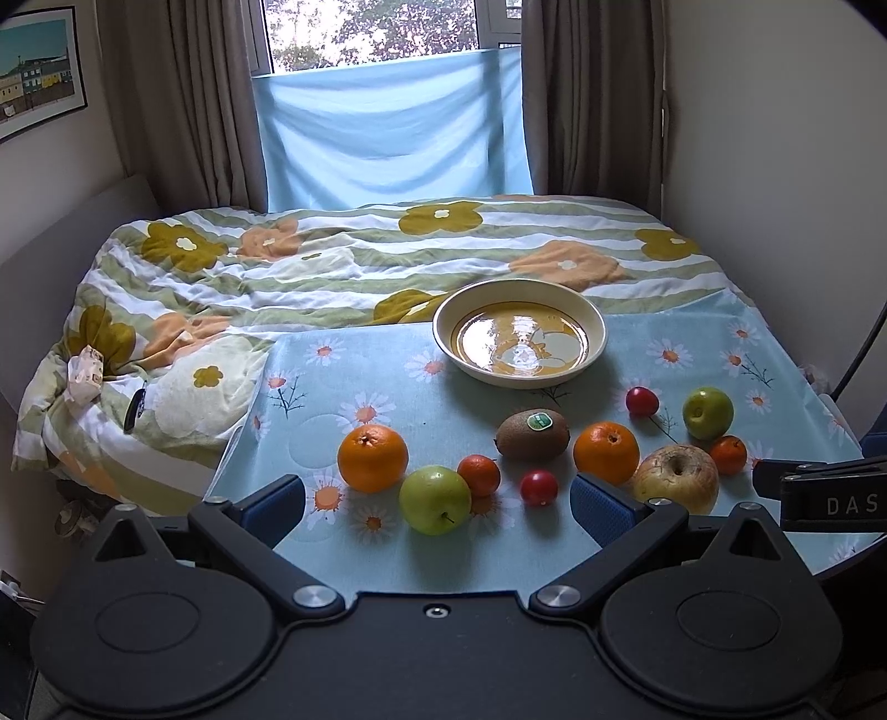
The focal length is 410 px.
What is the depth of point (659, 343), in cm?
46.9
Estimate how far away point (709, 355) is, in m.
0.44
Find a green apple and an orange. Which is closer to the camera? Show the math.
Green apple: pixel (436, 496), depth ~ 29.8 cm
Orange: pixel (374, 456), depth ~ 33.1 cm
Comparison: 29.8 < 33.1
Closer to the camera: green apple
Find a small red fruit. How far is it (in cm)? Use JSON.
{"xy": [537, 486], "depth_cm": 31.8}
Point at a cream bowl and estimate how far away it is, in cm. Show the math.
Pixel: (463, 303)
Endpoints: (433, 334), (606, 334)
Apparent span = 606 - 433 = 173 px
Physical span ~ 19.9 cm
Distance from the camera = focal length * physical span / apparent span = 410 * 19.9 / 173 = 47.2 cm
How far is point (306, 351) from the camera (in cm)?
51.7
